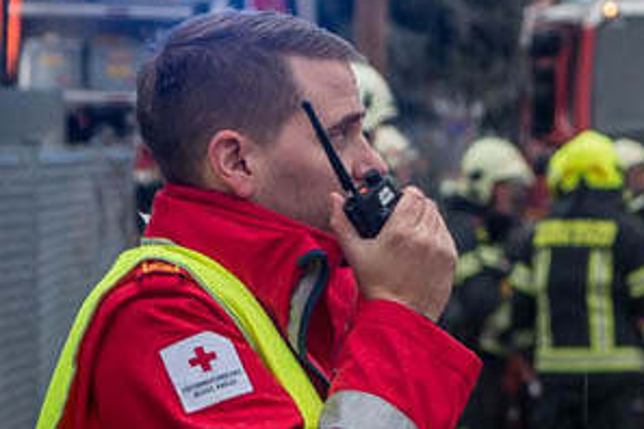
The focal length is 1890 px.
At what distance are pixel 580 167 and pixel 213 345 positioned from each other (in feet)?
21.1

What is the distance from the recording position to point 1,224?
21.3ft

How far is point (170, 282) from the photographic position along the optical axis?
6.93 ft

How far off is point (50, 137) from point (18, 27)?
1.92 metres

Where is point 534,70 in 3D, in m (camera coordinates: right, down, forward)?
(1.52, -1.03, 13.52)

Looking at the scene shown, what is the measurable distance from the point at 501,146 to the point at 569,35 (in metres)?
4.37

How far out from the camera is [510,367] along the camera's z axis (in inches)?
382

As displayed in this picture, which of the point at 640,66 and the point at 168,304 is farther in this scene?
the point at 640,66

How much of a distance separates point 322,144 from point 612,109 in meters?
10.9

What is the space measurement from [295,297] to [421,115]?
3074 cm

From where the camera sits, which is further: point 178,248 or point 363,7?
point 363,7

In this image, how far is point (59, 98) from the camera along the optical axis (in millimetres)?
8500

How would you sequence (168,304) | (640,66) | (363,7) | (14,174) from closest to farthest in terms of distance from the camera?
(168,304), (14,174), (640,66), (363,7)

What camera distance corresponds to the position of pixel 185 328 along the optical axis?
6.76 ft

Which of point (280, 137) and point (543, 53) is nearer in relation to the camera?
point (280, 137)

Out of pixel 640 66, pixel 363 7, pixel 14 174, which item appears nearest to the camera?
pixel 14 174

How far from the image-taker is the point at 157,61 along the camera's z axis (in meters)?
2.28

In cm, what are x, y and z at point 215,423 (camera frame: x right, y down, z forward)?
(-11, 22, 201)

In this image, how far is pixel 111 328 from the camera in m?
2.10

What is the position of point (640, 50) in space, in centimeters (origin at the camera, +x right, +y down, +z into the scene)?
(222, -114, 1309)

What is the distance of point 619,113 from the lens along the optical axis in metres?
13.0

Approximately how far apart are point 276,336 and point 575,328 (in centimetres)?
619

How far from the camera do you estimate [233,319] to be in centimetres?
212
